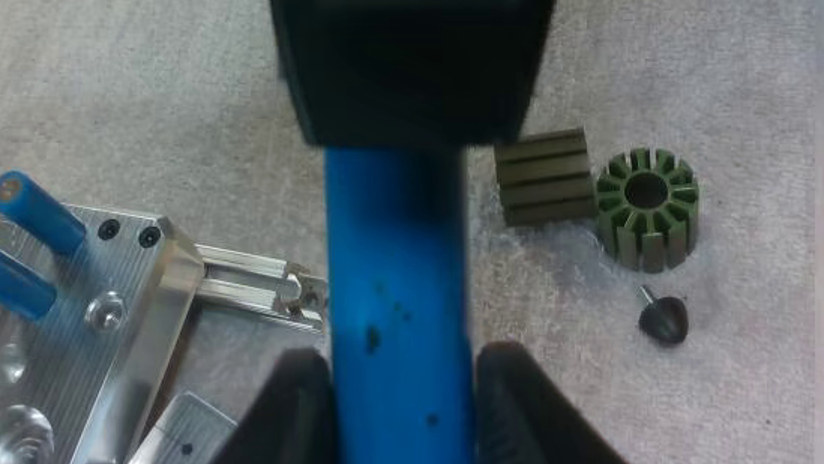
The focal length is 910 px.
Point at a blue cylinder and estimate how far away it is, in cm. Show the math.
Pixel: (395, 201)
Opposite edges: (332, 316), (467, 310)
Size in pixels = sqrt((467 - 332)^2 + (316 - 310)^2) = 135 px
True size ≈ 1.4 cm
Depth = focal length * true size / size in pixels = 910 * 1.4 / 135 = 9.4 cm
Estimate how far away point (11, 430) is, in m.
0.380
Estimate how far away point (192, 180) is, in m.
0.489
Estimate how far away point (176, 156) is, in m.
0.501
